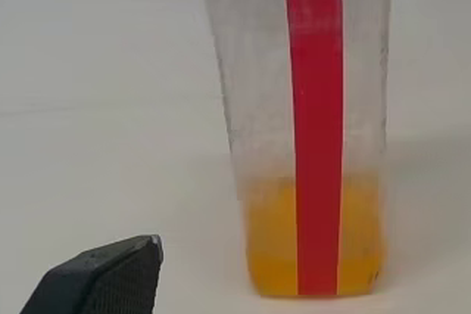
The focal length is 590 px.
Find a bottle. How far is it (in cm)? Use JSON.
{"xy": [305, 68], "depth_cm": 14.9}
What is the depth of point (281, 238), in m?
0.174
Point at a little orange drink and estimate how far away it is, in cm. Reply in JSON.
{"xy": [280, 252], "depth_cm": 17.6}
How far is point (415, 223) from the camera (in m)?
0.210
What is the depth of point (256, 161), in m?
0.164
